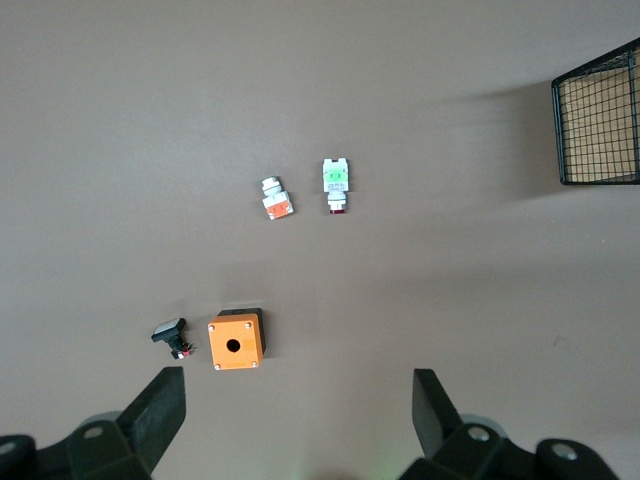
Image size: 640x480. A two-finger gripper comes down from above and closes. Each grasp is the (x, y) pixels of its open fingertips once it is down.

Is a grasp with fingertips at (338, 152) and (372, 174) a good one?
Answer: No

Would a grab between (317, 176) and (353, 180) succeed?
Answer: Yes

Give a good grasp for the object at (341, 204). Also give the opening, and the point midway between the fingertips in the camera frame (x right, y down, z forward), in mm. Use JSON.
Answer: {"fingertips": [[318, 185], [353, 185]], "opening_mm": 54, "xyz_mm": [20, -91, 604]}

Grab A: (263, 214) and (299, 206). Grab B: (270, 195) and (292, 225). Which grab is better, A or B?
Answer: A

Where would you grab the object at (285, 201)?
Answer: [[260, 205], [292, 189]]

